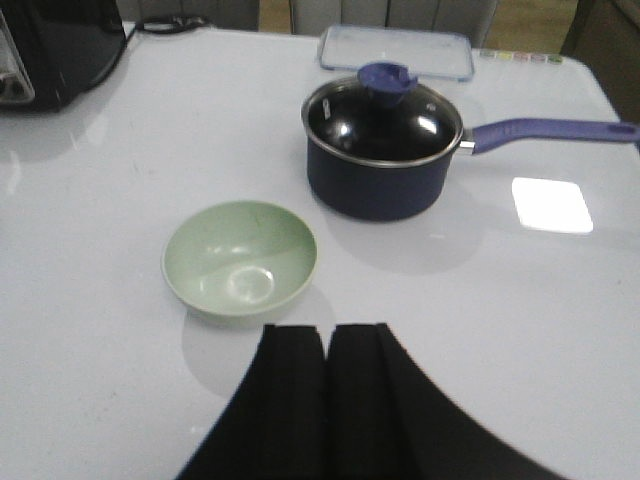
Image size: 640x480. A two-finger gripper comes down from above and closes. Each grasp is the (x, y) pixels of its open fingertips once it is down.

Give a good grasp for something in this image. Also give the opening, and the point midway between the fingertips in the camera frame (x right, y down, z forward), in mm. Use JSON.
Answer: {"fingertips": [[288, 274], [335, 279]], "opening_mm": 43, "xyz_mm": [-4, 44, 451]}

